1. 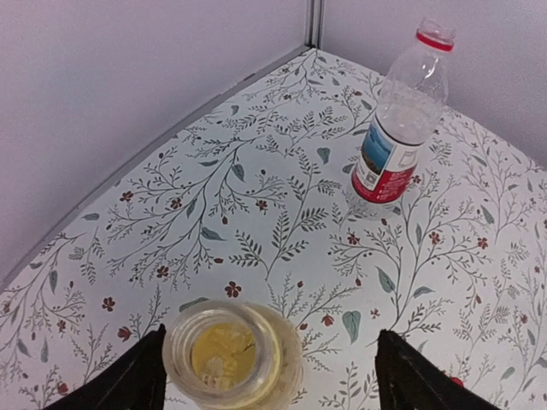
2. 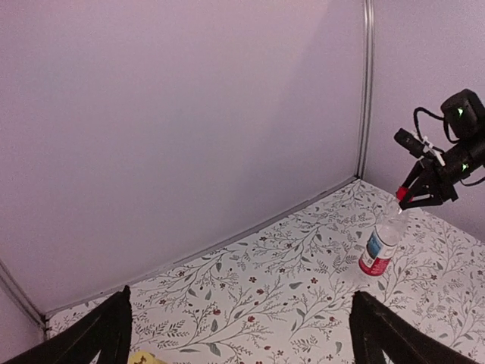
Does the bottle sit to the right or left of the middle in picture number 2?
right
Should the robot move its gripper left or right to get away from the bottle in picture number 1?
left
